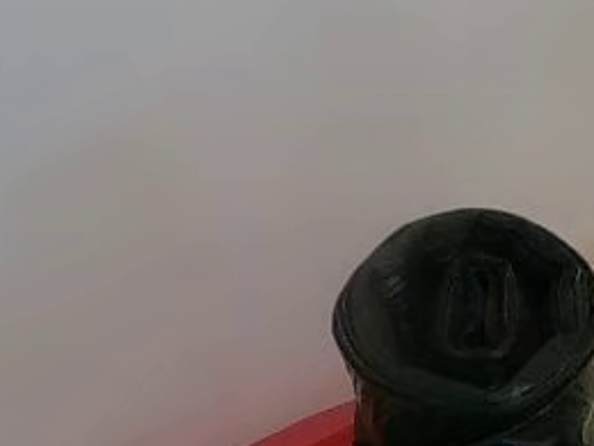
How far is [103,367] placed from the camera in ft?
1.212

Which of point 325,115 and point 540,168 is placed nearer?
point 325,115

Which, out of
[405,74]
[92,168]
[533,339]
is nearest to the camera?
[533,339]

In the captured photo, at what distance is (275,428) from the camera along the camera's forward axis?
0.417 meters

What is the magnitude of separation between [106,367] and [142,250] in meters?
0.051

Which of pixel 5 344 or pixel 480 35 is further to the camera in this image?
pixel 480 35

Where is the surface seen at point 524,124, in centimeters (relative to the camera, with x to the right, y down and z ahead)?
(10.8, -4.7, 42.4)

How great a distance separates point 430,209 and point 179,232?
12.0 centimetres

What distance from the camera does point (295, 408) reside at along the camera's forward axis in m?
0.420

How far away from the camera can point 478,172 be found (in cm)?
42.2

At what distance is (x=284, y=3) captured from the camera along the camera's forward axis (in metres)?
0.348

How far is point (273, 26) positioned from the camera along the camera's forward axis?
0.349m

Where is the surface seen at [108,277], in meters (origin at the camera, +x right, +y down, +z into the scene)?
(-0.069, 0.022, 0.357)

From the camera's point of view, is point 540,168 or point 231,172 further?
point 540,168

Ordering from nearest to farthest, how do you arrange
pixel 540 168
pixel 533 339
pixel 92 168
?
1. pixel 533 339
2. pixel 92 168
3. pixel 540 168

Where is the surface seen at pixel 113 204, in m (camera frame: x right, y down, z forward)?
(-0.065, -0.006, 0.347)

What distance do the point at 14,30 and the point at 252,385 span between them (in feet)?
0.576

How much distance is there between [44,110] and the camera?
1.063ft

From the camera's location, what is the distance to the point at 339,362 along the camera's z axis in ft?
1.388

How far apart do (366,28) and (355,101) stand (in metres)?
0.029

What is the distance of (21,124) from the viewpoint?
32.2 cm

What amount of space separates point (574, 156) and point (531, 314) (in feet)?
1.068

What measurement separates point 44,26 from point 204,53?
55mm
